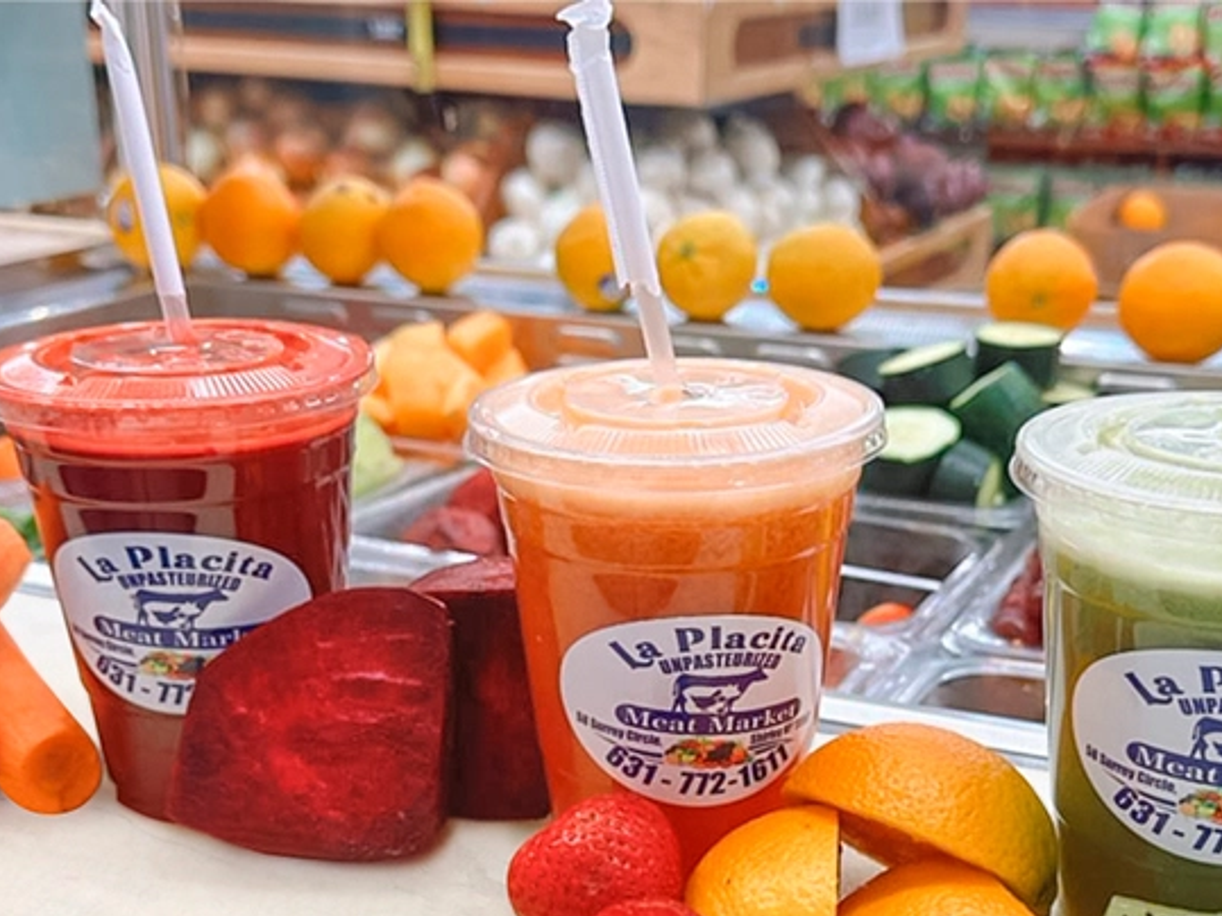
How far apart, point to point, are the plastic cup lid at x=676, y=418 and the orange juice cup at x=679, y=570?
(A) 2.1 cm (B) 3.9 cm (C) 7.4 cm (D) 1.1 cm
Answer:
(B) 3.9 cm
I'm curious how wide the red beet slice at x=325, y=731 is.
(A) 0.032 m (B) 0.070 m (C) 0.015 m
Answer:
(B) 0.070 m
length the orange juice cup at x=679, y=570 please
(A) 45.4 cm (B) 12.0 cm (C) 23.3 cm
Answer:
(B) 12.0 cm
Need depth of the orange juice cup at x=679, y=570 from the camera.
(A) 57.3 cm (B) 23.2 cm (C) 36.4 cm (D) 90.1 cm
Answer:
(A) 57.3 cm
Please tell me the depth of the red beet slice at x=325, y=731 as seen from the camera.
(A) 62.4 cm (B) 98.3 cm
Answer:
(A) 62.4 cm
